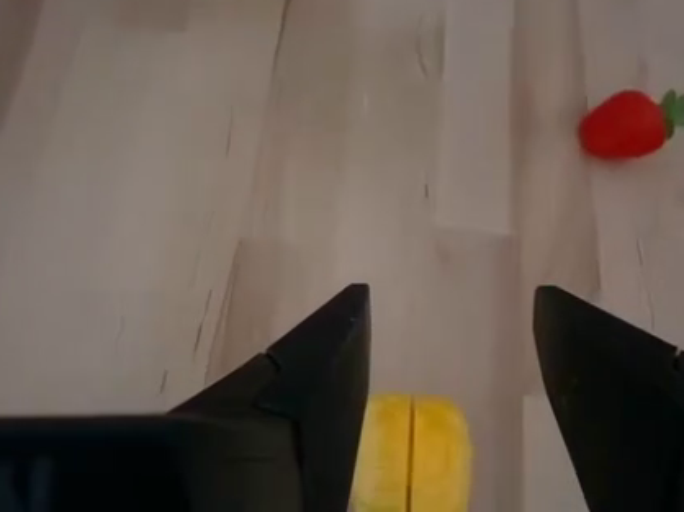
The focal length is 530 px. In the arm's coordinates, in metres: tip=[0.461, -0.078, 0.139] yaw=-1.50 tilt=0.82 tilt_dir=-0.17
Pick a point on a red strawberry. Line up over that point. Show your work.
Red strawberry: at (630, 123)
Where the gripper would land: (349, 397)
Offset right in the picture ≈ 0.142 m
Offset up in the picture ≈ 0.143 m
Picture right, in the arm's axes = (cos(yaw), sin(yaw)) = (cos(-1.50), sin(-1.50)) = (0.071, -0.997)
Picture up, in the arm's axes = (-sin(yaw), cos(yaw)) = (0.997, 0.071)
Move = offset right × picture right + offset up × picture up = 0.142 × (0.071, -0.997) + 0.143 × (0.997, 0.071) = (0.153, -0.131) m
Target = tip + move = (0.461, -0.078) + (0.153, -0.131) = (0.614, -0.209) m
Length of the move = √(0.153² + (-0.131)²) = 0.201 m
Lined up already (within 0.02 m)? 0.201 ≥ 0.02, so no
